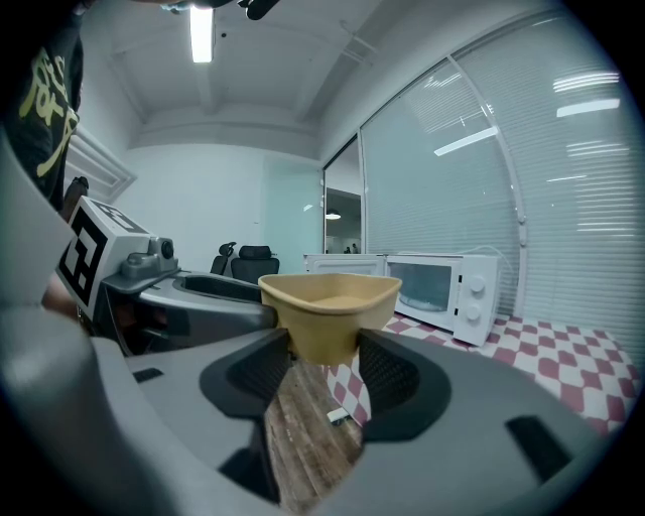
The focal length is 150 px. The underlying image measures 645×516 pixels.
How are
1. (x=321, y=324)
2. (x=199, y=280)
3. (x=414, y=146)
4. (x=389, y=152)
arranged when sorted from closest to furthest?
(x=321, y=324)
(x=199, y=280)
(x=414, y=146)
(x=389, y=152)

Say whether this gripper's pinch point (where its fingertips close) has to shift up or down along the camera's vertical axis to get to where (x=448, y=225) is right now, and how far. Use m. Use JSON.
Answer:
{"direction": "up", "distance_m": 0.217}

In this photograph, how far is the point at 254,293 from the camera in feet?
0.49

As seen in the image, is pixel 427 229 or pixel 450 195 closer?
pixel 450 195

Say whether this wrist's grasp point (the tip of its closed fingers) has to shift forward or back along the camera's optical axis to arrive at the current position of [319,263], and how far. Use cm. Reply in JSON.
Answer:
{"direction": "forward", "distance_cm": 44.0}

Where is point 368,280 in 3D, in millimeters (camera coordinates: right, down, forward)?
(62, 36, 204)

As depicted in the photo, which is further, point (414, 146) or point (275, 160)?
point (275, 160)

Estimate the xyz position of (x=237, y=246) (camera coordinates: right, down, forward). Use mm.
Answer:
(-1075, -100, 1752)

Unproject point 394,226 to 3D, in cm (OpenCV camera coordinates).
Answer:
(53.5, -21.2, 106.9)

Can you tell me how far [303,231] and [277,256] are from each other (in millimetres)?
510

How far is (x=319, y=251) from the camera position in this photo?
219.7cm

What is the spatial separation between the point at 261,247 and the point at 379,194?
1314 millimetres

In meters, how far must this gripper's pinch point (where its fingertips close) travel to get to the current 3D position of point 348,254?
0.49

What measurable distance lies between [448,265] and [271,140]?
2762mm

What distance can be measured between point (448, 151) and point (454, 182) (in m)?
0.21

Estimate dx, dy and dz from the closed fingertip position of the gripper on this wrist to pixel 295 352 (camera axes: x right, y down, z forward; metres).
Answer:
(-0.015, 0.026, 0.002)

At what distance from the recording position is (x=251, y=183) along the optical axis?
6.118 ft

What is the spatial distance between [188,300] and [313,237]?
2.12m

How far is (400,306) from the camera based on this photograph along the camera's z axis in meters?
0.58

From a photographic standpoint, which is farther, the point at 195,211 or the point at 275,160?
the point at 275,160

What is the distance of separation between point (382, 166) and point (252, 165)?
1766 mm

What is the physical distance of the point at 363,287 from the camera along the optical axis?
0.678 feet

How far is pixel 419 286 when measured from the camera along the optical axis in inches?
29.61

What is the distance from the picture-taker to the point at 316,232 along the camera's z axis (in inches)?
86.65

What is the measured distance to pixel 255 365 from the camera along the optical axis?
0.07 meters

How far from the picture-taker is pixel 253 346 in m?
0.07

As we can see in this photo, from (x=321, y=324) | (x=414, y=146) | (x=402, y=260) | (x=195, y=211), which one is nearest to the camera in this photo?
(x=321, y=324)
